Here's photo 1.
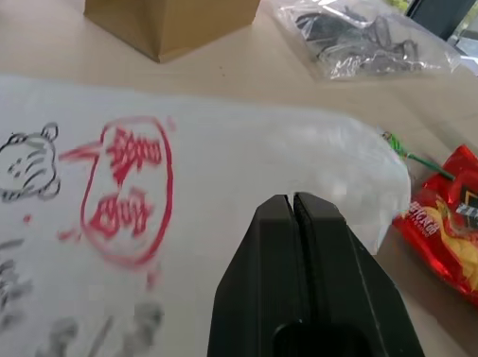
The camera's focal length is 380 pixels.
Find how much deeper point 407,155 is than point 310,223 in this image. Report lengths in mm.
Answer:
305 mm
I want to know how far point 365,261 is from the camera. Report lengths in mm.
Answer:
66 mm
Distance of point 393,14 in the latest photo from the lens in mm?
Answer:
544 mm
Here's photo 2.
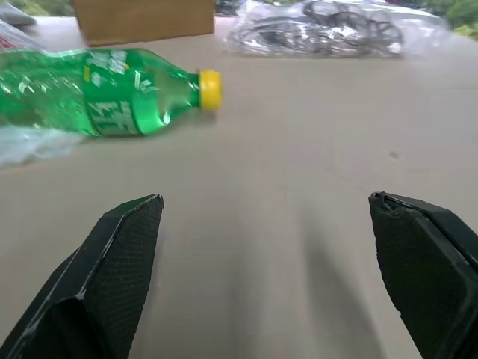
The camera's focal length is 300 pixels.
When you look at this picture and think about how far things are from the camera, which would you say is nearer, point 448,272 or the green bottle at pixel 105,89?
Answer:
Point 448,272
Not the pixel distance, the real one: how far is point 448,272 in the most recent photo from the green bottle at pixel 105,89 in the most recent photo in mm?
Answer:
191 mm
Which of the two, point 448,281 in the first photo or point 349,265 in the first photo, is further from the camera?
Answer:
Point 448,281 in the first photo
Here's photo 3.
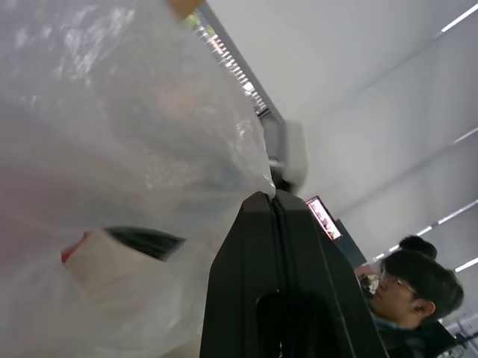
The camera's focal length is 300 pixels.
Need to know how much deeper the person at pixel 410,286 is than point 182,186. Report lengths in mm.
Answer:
767 mm
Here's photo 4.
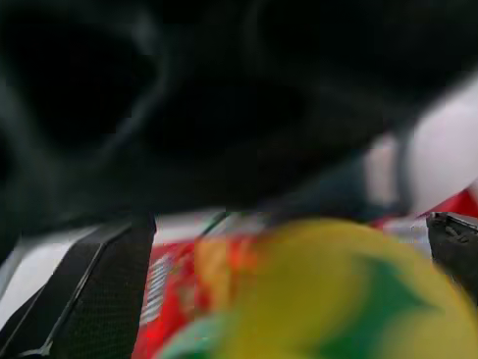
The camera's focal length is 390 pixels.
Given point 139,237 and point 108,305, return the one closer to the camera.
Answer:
Point 108,305
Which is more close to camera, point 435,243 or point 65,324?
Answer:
Point 65,324
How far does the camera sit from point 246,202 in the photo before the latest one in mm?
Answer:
86 mm
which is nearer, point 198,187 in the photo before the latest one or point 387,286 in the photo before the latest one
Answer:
Point 198,187 in the photo before the latest one
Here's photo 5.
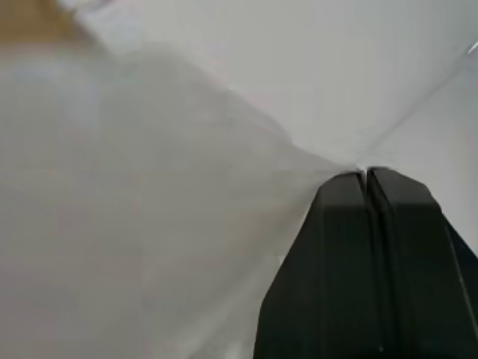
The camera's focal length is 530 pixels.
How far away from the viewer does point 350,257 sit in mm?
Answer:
63 mm
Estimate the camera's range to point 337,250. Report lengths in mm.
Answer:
65 mm
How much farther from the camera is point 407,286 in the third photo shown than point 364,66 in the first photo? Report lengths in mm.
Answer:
400 mm
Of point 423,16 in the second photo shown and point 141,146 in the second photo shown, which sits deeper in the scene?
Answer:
Point 423,16 in the second photo shown
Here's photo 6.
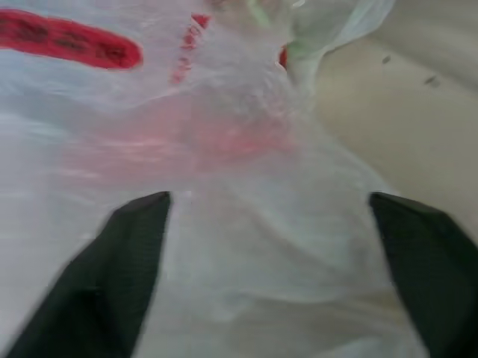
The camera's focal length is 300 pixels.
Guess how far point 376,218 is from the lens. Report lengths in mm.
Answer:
84 mm
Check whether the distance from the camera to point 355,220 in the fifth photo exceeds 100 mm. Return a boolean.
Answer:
False
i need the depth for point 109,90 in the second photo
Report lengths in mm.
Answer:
183 mm
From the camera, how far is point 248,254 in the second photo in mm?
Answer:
132 mm
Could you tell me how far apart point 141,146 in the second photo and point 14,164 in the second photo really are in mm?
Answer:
78 mm
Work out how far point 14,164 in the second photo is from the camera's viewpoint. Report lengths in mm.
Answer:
183 mm
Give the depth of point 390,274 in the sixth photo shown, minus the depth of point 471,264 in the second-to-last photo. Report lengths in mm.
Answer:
23 mm
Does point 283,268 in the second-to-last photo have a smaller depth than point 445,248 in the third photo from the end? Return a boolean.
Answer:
True
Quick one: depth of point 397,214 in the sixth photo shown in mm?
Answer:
85 mm
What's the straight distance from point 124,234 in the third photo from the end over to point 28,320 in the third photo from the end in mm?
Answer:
26 mm
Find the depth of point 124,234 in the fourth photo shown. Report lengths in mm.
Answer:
84 mm
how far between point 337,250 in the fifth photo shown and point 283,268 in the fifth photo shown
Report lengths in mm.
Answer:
7 mm
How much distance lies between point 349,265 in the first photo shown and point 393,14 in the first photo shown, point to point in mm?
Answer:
586 mm
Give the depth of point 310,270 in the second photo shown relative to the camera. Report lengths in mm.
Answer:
125 mm
